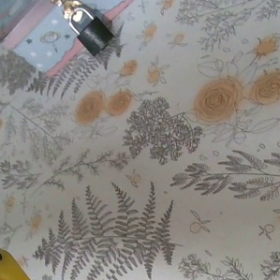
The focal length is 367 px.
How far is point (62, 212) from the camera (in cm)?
35.6
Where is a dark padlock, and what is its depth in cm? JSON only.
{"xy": [92, 31], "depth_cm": 39.2}
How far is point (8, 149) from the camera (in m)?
0.46
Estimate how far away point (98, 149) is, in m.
0.35
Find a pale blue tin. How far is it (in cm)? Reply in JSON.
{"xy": [38, 5], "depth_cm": 37.9}
